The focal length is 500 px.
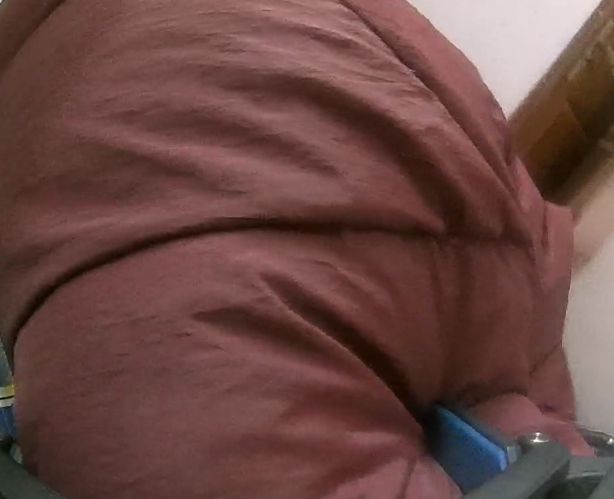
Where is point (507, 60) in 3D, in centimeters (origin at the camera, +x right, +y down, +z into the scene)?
(33.8, -32.0, 74.0)

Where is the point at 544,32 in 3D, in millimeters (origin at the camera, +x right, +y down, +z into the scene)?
(419, -384, 739)

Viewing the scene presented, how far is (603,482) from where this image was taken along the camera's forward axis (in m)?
0.071

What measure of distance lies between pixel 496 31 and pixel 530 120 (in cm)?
31.4

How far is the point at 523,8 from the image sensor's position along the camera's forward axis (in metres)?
0.663

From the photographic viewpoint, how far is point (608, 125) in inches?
45.00

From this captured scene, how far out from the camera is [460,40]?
25.37 inches

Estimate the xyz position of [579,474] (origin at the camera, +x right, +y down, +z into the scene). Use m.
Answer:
(0.056, 0.043, 0.081)

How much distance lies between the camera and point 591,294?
137.6cm

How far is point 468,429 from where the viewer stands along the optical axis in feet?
0.386

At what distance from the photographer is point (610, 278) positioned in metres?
1.334

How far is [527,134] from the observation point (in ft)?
3.175

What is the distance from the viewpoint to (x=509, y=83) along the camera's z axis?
2.598 ft
